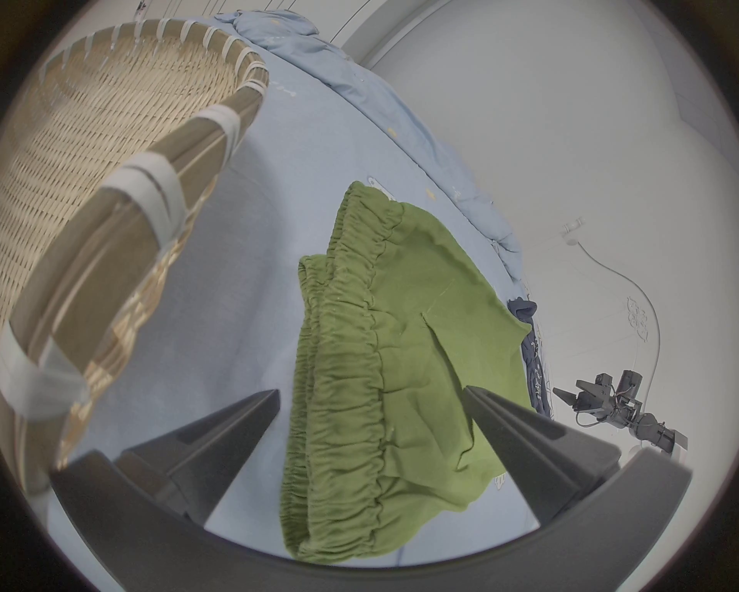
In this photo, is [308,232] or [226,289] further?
[308,232]

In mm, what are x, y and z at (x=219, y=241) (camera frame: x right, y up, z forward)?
(-84, 31, 93)

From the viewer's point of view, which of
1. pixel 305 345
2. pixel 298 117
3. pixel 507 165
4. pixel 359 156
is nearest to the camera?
pixel 305 345

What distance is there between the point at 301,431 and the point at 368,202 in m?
0.118

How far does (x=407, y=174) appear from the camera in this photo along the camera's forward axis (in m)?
0.338

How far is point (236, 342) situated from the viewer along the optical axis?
0.084 m

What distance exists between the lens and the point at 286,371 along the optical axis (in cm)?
9.6

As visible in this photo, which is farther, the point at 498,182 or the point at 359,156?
the point at 498,182

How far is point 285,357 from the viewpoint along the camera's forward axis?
0.321ft

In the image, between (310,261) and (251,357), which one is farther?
(310,261)

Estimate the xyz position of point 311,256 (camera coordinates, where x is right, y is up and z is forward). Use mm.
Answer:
(-35, 24, 118)

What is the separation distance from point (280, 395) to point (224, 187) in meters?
0.131

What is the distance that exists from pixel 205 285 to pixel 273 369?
0.179 feet

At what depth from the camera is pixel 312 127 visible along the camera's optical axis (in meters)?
0.194

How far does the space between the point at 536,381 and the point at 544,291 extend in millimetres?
685

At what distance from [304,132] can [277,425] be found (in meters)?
0.270

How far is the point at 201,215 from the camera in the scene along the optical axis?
0.088 metres

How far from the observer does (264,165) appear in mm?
129

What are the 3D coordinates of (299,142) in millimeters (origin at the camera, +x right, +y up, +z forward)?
(-72, 158, 168)

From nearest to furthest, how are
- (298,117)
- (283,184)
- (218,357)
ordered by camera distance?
1. (218,357)
2. (283,184)
3. (298,117)

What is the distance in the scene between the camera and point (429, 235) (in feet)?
0.437

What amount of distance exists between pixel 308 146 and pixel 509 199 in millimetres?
1819

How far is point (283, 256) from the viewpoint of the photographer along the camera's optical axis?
0.118 m
